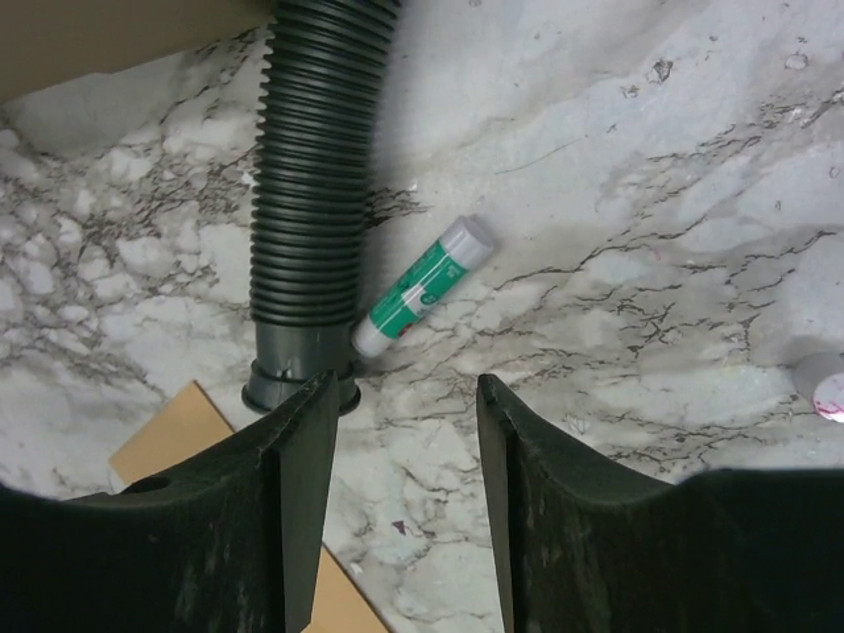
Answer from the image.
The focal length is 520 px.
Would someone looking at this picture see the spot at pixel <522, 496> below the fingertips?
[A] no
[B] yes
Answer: B
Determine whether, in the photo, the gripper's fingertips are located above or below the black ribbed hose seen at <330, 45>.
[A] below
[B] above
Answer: A
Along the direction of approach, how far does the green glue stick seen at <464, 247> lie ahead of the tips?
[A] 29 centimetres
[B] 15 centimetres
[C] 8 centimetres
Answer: C
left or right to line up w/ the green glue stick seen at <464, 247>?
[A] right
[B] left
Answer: A
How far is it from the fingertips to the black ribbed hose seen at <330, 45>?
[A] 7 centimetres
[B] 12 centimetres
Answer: B
